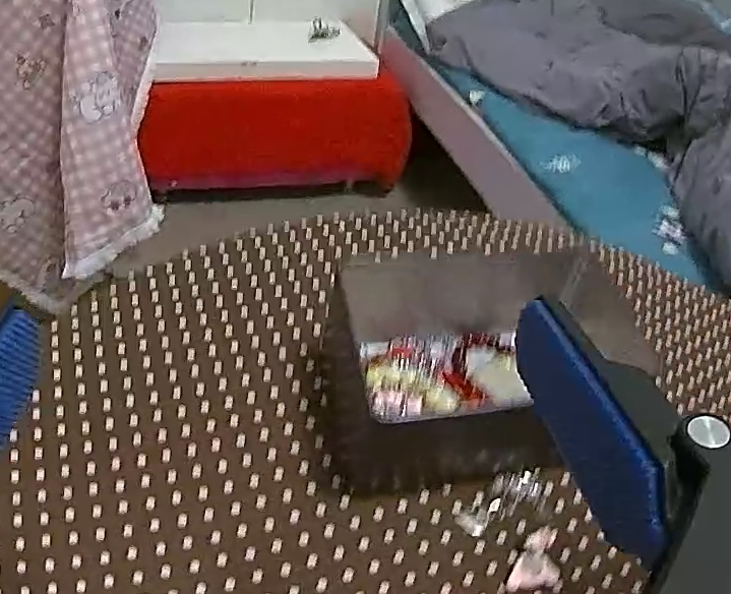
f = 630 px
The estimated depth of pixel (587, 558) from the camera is 27 cm.
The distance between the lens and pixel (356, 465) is 26 cm.
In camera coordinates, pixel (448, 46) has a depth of 140 cm.
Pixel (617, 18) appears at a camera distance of 144 cm.
